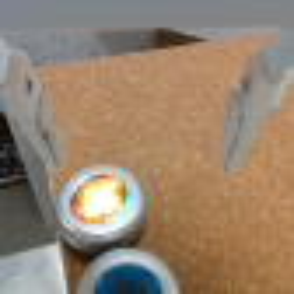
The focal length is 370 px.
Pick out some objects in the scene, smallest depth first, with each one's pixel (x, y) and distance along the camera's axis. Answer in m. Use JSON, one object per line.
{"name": "silver round push light", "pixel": [120, 271], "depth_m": 0.235}
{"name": "silver round push light", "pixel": [99, 208], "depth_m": 0.265}
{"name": "black keyboard", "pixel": [12, 166], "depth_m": 1.766}

